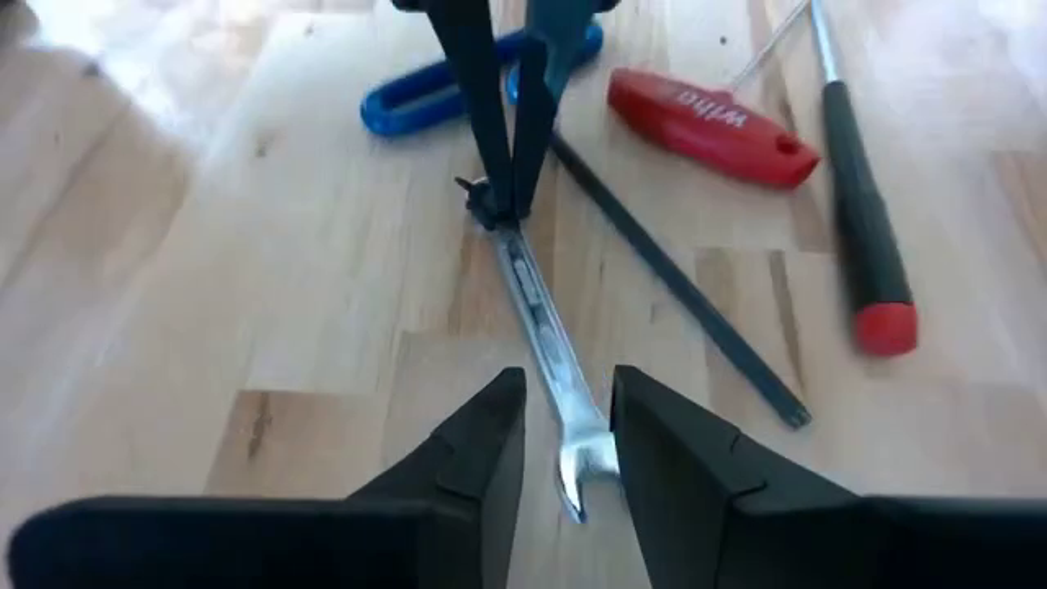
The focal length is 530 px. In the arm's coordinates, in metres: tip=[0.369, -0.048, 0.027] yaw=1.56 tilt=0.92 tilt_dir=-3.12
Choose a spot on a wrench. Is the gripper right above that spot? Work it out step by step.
Wrench: at (548, 350)
Going straight down, the gripper lands at: (573, 432)
Gap right in the picture ≈ -0.006 m
Gap up in the picture ≈ 0.023 m
Picture right, in the arm's axes = (cos(yaw), sin(yaw)) = (cos(1.56), sin(1.56)) = (0.011, 1.000)
Picture up, in the arm's axes = (-sin(yaw), cos(yaw)) = (-1.000, 0.011)
Move = gap right × picture right + gap up × picture up = -0.006 × (0.011, 1.000) + 0.023 × (-1.000, 0.011) = (-0.023, -0.006) m
New position = tip + move = (0.369, -0.048) + (-0.023, -0.006) = (0.346, -0.054) m
Distance to move = √((-0.023)² + (-0.006)²) = 0.024 m
Lined up (within 0.02 m)? 0.024 ≥ 0.02, so no
